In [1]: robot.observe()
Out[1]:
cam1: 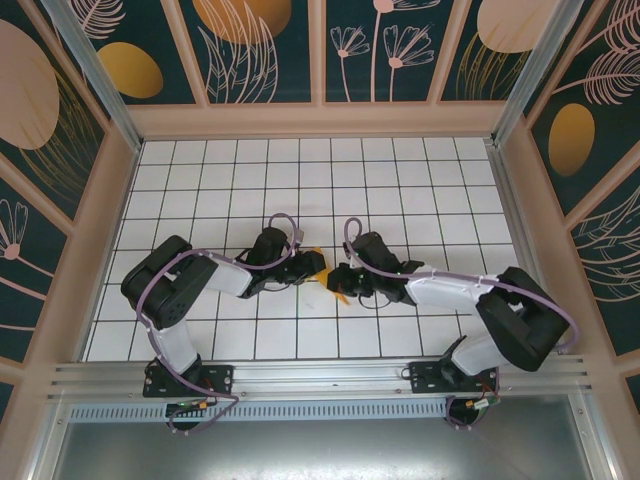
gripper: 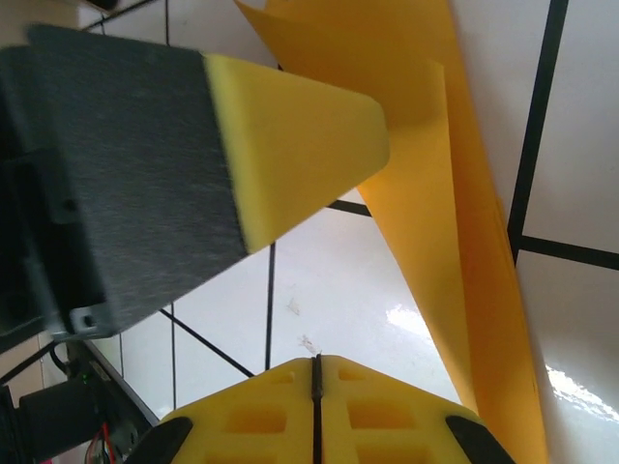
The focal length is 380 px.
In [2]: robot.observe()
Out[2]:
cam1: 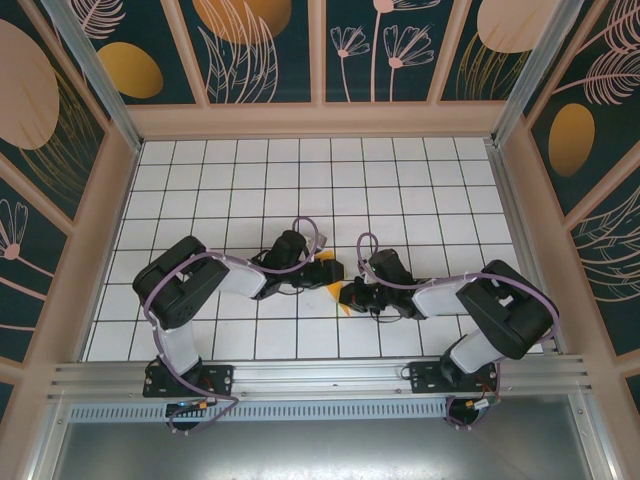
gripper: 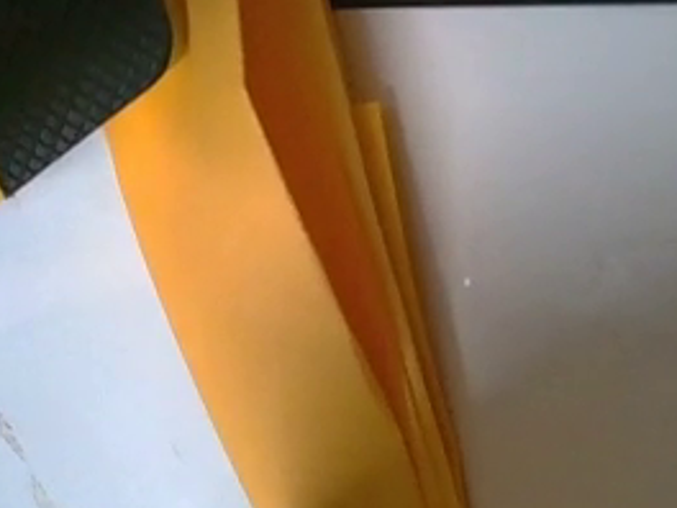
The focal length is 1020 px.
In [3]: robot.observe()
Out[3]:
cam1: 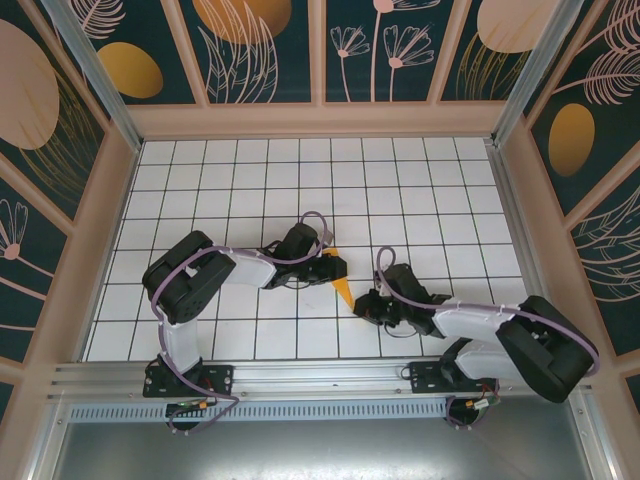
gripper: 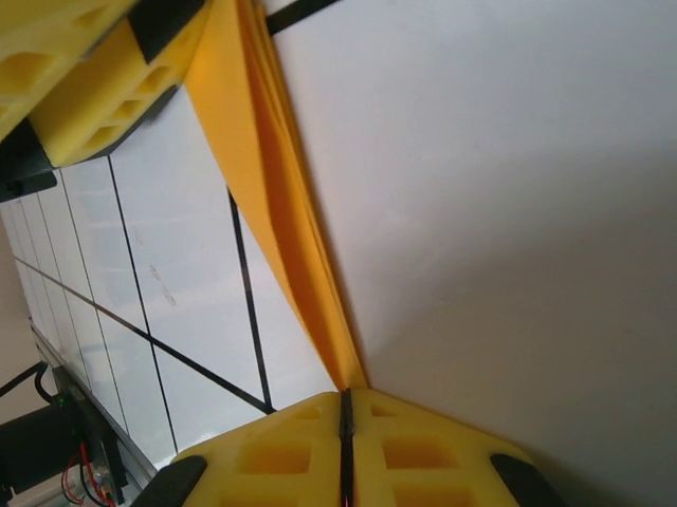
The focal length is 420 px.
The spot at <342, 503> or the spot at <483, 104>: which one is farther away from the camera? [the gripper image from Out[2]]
the spot at <342, 503>
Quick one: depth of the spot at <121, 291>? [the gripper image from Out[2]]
0.112 meters
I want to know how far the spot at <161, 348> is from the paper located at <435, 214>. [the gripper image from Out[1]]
0.242 meters
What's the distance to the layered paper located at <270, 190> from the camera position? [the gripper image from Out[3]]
0.093 meters
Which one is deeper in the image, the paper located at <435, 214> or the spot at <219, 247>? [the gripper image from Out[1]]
the paper located at <435, 214>
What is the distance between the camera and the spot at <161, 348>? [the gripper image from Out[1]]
0.284 meters
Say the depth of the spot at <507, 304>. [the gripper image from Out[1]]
0.108 meters
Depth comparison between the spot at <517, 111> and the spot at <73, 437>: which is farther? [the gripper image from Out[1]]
the spot at <73, 437>
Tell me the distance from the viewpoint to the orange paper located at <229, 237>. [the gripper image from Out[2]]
0.087 meters
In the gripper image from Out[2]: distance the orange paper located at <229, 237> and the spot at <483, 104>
0.029 meters
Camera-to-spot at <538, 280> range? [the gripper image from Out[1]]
0.103 meters
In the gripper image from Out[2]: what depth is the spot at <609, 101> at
0.060 meters
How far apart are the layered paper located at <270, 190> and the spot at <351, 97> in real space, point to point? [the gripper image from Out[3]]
0.028 meters
